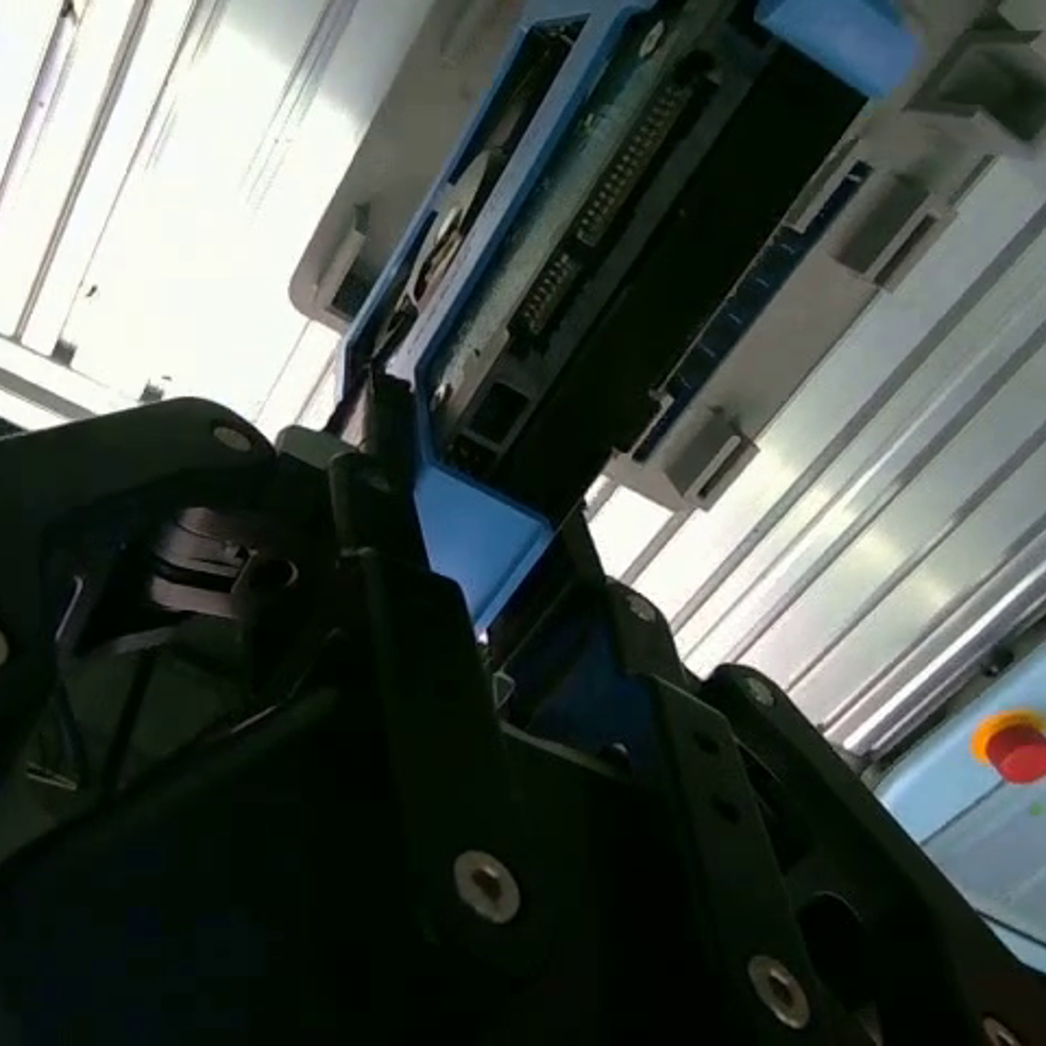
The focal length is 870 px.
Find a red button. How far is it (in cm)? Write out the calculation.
Location: (1023, 752)
Opposite edges: (1000, 774), (1040, 734)
Apparent span = √((1040 − 1000)² + (774 − 734)²) = 57 px
Physical span ≈ 2.7 cm
Distance = focal length × physical span ÷ apparent span = 870 × 2.7 ÷ 57 = 41.2 cm
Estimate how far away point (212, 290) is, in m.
0.351
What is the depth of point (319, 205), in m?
0.336
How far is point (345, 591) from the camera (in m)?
0.091
